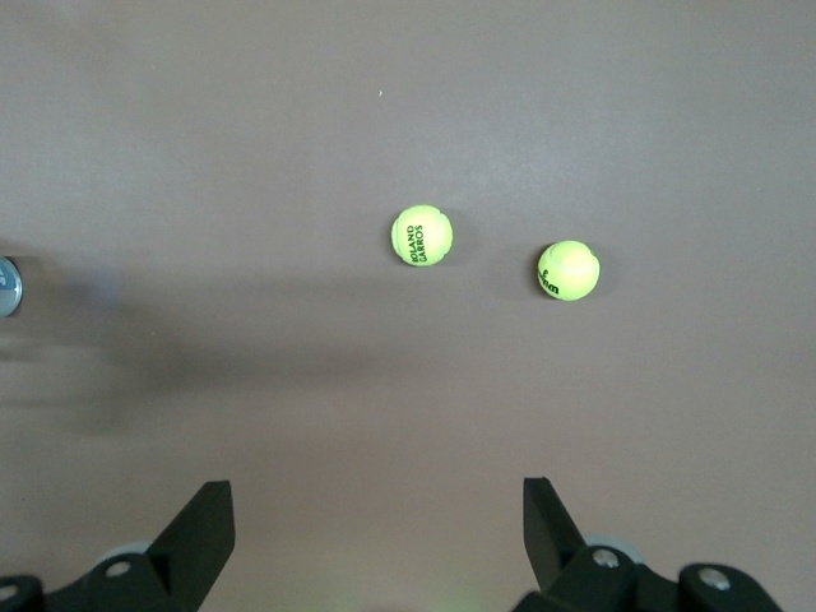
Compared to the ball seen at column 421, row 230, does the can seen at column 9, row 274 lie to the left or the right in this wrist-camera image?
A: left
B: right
A
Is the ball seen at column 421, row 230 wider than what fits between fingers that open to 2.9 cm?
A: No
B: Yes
B
